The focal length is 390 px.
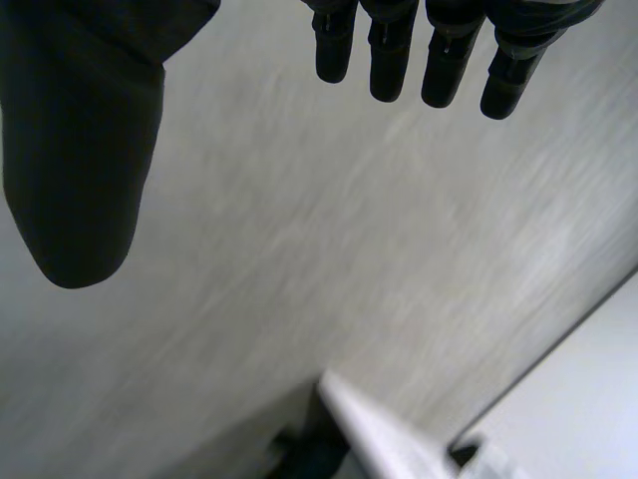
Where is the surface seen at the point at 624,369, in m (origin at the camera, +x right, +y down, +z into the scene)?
(1.252, 0.541, 1.576)

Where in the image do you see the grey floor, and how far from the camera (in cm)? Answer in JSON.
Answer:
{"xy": [299, 258], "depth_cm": 90.6}

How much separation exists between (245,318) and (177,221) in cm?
30.1

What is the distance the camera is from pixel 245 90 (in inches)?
26.80

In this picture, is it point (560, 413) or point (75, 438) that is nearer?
point (75, 438)

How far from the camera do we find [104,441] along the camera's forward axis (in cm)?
90.5

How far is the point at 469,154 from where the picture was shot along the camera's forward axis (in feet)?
3.260

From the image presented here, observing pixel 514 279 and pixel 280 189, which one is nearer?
pixel 280 189

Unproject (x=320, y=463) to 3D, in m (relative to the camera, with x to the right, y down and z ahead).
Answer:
(0.015, 0.696, 1.195)

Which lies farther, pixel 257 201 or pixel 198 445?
pixel 198 445

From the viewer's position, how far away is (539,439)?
1582 mm

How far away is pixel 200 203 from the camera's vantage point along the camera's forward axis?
73.9 cm

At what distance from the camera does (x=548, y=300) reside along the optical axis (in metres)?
1.582

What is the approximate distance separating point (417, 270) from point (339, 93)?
567 mm

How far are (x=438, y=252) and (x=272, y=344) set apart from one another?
525mm

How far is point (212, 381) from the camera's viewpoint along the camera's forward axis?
0.965 meters

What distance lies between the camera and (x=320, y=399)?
1191 mm

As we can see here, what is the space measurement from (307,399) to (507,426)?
1039 mm
